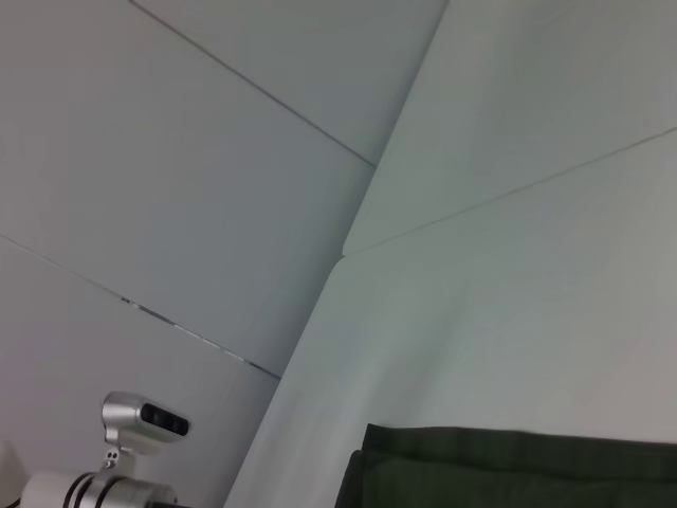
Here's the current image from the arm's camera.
<question>Please tell me whether the spot at pixel 376,61 or the shirt at 508,466 is farther from the camera. Reply in plain English.</question>
<answer>Of the spot at pixel 376,61 and the shirt at 508,466, the more distant from the viewpoint is the spot at pixel 376,61.</answer>
<question>I'm trying to tell which is farther from the camera, the spot at pixel 70,360 or the spot at pixel 596,150. Reply in plain English.</question>
<answer>Between the spot at pixel 70,360 and the spot at pixel 596,150, the one lying at greater depth is the spot at pixel 70,360.</answer>
<question>The spot at pixel 386,131 is how far from the camera? Reply in plain English.</question>
<answer>Along the camera's viewing axis, the spot at pixel 386,131 is 1140 mm out.</answer>
<question>I'd like the distance from the camera to the spot at pixel 617,182. Reply in plain English.</question>
<answer>The photo places the spot at pixel 617,182 at a depth of 506 mm.</answer>
<question>i need the depth for the spot at pixel 629,140
Reply in plain English.</question>
<answer>From the lens, the spot at pixel 629,140 is about 520 mm away.</answer>
<question>The spot at pixel 63,28 is how far from the camera? Reply in plain English.</question>
<answer>The spot at pixel 63,28 lies at roughly 933 mm from the camera.</answer>
<question>Distance from the shirt at 508,466 to the spot at pixel 596,150? Reply in plain English.</question>
<answer>The vector from the spot at pixel 596,150 to the shirt at 508,466 has a length of 279 mm.</answer>
